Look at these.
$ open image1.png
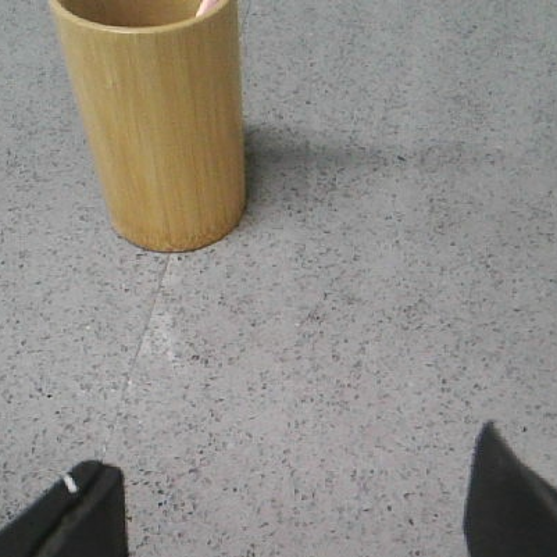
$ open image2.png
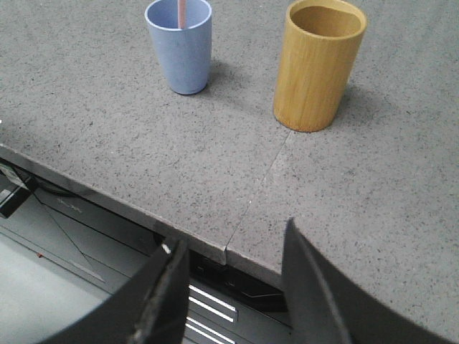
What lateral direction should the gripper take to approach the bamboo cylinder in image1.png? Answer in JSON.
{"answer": "left"}
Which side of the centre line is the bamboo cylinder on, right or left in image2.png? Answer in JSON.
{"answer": "right"}
